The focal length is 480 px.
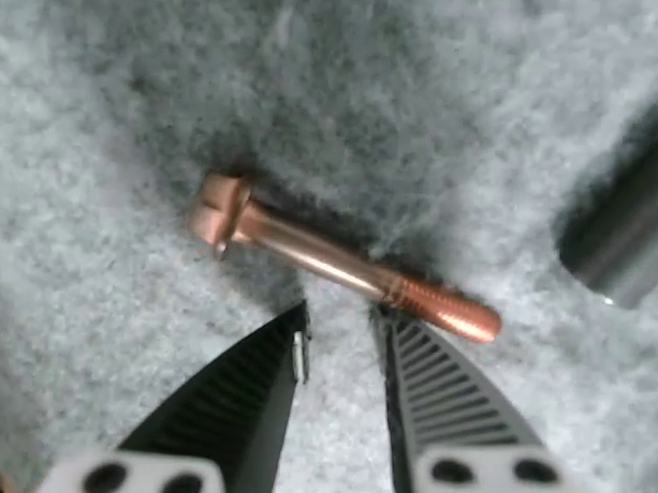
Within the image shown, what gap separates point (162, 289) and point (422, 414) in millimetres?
73

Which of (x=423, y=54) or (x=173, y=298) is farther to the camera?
(x=173, y=298)

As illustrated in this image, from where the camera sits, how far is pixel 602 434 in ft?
0.449

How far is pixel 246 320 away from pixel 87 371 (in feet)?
0.163

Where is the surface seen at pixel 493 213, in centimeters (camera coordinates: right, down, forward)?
(3.8, -0.8, 11.3)

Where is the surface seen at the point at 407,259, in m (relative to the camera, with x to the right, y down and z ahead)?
(0.019, 0.003, 0.119)

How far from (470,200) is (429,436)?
0.178ft

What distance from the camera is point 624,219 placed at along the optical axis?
0.345 ft

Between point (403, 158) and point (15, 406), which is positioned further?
point (15, 406)

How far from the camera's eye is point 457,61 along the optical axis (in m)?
0.101

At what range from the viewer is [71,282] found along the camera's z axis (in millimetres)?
125

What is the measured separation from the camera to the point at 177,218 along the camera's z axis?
117 mm

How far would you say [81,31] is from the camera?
10.1cm

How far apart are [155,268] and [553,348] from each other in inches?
4.13

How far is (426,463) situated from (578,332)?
0.233ft

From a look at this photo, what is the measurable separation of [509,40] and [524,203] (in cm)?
3.5

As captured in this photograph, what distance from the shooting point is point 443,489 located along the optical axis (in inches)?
2.73

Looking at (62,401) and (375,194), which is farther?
(62,401)

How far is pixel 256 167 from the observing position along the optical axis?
0.366ft

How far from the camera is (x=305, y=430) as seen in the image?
0.144 meters

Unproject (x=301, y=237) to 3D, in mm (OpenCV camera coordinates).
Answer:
(-7, -2, 113)
